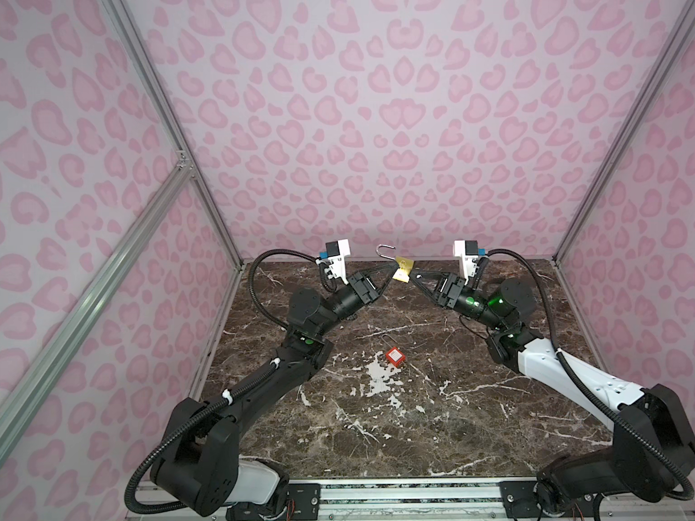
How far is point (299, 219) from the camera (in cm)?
113.8
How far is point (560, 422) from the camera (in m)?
0.859
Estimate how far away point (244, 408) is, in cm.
46.7
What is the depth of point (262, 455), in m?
0.816
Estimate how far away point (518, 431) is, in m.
0.847
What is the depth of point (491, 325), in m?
0.652
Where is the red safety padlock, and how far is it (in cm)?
(394, 356), 96.0 cm
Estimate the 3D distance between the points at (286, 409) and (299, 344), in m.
0.355
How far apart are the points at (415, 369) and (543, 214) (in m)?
0.672
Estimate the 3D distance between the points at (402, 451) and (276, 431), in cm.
32.2
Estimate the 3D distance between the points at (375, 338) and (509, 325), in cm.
49.2
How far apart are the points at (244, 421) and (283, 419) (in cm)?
43.9
